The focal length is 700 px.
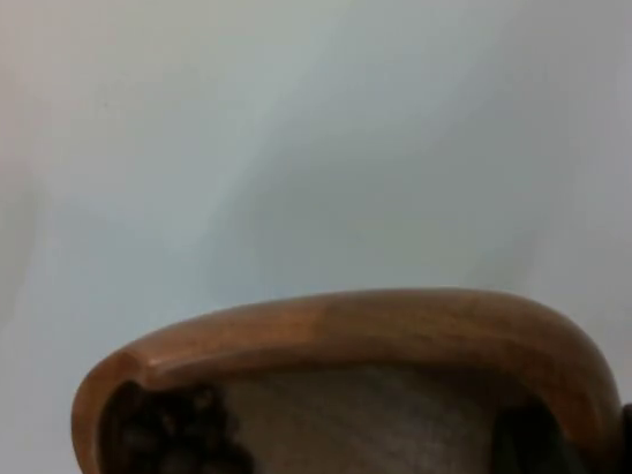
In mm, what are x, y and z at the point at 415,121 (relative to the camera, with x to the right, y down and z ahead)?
(33, -38, 233)

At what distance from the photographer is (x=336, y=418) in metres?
0.129

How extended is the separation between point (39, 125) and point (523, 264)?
0.167 meters

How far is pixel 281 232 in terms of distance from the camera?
0.761 feet

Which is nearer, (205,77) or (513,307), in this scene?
(513,307)

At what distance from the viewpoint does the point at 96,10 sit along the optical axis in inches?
9.55

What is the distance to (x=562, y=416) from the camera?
0.105m

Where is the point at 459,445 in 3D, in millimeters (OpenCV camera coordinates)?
(26, 37, 124)

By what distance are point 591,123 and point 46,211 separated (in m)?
0.181

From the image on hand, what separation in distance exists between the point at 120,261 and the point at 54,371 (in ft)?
0.140

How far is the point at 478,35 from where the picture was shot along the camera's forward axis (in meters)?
0.234

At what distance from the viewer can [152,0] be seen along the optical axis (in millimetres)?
242

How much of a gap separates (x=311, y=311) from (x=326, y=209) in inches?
4.86

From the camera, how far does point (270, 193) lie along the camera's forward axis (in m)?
0.233

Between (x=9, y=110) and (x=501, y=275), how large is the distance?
0.173 m

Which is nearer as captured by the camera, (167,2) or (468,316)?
(468,316)

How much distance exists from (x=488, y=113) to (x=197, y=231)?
0.336 ft

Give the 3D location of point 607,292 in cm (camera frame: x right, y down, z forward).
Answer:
(9.2, 1.8, 22.4)

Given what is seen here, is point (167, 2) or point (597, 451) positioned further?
point (167, 2)

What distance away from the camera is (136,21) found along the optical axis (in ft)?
0.792

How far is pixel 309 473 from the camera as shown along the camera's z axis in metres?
0.133
